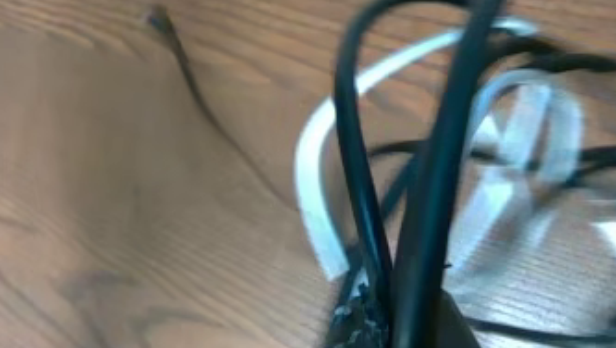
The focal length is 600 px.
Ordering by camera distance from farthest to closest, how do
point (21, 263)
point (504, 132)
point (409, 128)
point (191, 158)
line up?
1. point (21, 263)
2. point (191, 158)
3. point (409, 128)
4. point (504, 132)

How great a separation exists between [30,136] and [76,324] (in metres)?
0.19

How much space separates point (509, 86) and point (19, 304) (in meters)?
0.52

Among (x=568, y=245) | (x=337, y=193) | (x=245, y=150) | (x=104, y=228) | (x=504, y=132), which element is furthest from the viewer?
(x=104, y=228)

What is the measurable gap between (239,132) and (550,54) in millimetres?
237

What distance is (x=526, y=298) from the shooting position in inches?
13.12

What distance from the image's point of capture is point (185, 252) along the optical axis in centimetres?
49.4

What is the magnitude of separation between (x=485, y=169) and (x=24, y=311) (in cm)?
47.8

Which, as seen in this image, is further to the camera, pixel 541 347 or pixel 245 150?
pixel 245 150

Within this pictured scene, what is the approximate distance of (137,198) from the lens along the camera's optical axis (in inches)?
20.86

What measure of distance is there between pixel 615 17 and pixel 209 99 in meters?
0.30

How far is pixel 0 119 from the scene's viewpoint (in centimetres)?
65.9

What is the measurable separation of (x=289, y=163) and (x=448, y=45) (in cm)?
14.3

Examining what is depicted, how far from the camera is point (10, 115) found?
65.0 cm

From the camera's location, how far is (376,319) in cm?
9.0

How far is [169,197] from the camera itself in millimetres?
507

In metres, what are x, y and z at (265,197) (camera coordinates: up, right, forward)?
(-0.016, -0.029, 0.448)

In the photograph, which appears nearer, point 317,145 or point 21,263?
point 317,145

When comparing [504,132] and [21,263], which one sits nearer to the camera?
[504,132]

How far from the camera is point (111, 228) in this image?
0.55 meters

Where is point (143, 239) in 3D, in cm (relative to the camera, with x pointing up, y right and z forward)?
(-5.3, -13.4, 52.3)

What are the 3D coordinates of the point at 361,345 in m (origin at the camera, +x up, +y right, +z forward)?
(-0.023, 0.007, 0.082)

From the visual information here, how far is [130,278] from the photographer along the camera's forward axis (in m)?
0.53
